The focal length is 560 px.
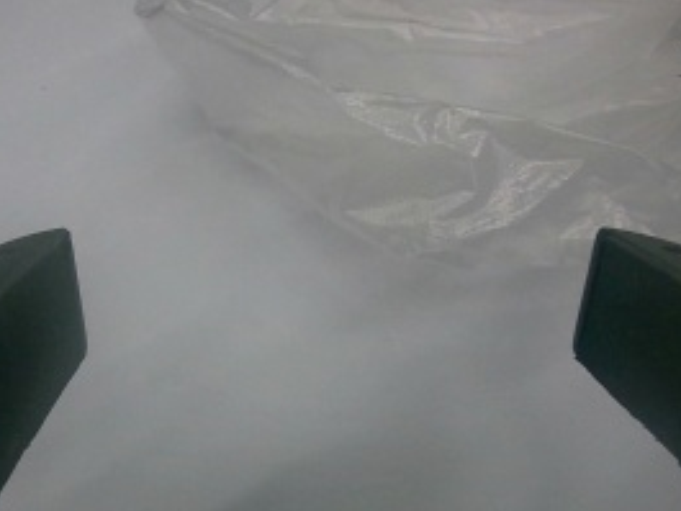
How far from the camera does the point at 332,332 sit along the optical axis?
0.486ft

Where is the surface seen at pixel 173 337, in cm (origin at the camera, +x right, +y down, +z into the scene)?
(-4.5, 2.2, 14.7)

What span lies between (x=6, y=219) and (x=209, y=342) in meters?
0.095

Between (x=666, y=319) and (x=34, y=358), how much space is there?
0.089 metres

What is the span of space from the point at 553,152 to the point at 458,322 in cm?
4.9

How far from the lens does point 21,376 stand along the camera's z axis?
0.249 feet

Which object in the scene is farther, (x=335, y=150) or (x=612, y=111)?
(x=612, y=111)

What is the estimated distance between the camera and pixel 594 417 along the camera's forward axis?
0.431 feet

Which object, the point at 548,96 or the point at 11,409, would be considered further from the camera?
the point at 548,96

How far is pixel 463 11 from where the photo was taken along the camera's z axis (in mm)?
145

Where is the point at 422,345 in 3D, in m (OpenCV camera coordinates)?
(0.021, 0.023, 0.145)

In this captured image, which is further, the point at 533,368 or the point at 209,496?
the point at 533,368

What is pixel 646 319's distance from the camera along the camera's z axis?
81 millimetres

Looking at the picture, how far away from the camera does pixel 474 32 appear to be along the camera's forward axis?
5.82 inches

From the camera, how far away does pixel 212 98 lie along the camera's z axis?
0.563ft

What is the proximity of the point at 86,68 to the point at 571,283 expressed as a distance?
0.229 metres

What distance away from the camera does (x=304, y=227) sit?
0.176 m

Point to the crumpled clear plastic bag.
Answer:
(517, 111)
